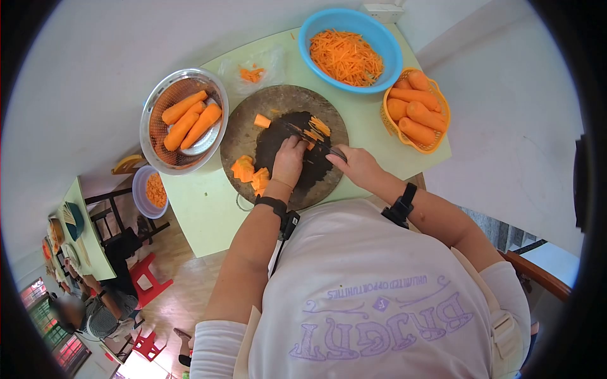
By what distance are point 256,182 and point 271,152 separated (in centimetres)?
9.0

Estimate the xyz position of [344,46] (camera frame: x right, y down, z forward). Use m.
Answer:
(0.138, -0.363, 0.406)

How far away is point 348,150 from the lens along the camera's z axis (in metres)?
0.394

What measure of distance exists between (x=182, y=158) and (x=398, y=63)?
0.690 meters

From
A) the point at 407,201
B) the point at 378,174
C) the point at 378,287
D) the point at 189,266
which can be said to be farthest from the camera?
the point at 189,266

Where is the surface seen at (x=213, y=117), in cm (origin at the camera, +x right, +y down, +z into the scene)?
(-22.2, -18.6, 49.0)

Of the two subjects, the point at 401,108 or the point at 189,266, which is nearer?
the point at 401,108

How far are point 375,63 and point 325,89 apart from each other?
179 millimetres

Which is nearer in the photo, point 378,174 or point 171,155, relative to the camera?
point 378,174

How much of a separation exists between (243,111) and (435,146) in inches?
22.07

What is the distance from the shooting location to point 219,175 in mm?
550

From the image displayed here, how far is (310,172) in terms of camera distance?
1.658ft

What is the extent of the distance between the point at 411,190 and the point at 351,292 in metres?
0.247

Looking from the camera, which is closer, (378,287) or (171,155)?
(378,287)

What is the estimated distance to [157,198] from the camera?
3.168 ft

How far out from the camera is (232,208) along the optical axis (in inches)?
21.96

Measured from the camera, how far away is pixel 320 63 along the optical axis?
45.3cm

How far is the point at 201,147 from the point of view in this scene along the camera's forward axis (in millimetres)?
530

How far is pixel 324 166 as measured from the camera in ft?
1.650

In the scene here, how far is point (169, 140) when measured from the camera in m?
0.486

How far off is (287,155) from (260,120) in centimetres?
13.5

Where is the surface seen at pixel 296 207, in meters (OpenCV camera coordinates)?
(0.010, 0.064, 0.516)

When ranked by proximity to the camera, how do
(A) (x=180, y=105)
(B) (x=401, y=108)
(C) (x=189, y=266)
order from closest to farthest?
1. (B) (x=401, y=108)
2. (A) (x=180, y=105)
3. (C) (x=189, y=266)
